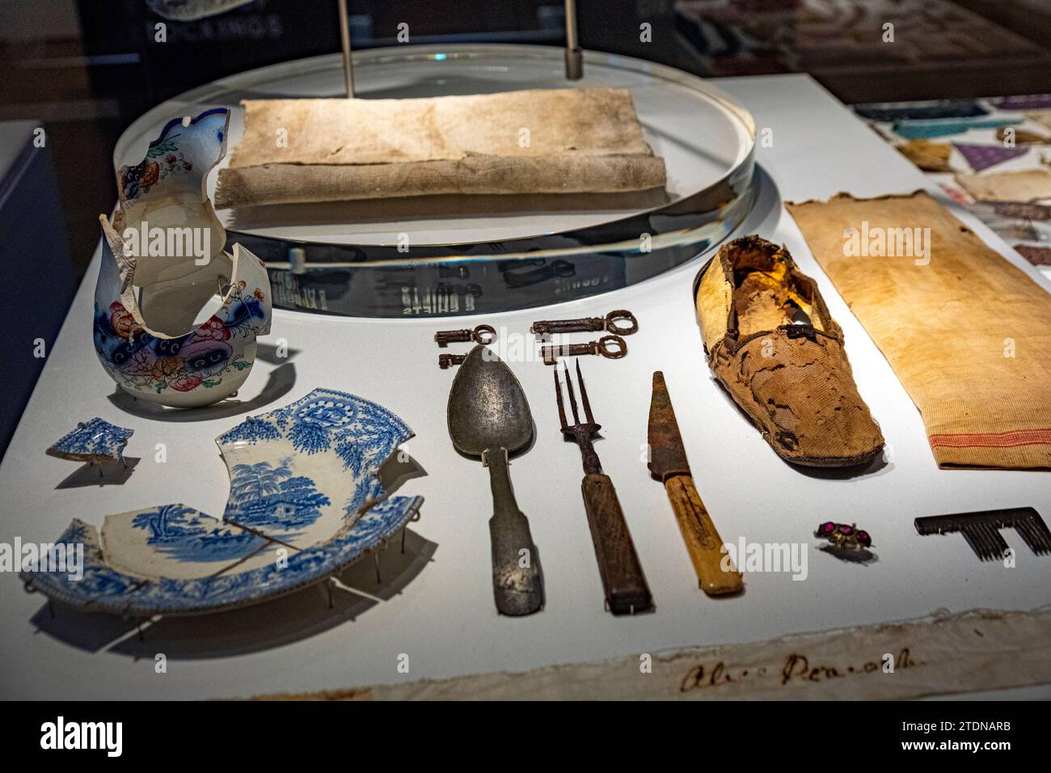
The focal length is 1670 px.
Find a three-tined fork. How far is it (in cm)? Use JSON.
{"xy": [605, 509], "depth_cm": 93.9}
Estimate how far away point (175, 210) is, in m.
1.128
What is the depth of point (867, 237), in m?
1.278
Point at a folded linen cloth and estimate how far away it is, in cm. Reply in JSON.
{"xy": [440, 149], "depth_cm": 128.6}
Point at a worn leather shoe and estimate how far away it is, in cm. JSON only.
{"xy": [782, 356], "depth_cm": 102.2}
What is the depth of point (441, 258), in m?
1.164
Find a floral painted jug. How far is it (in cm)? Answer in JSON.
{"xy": [177, 278], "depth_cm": 113.8}
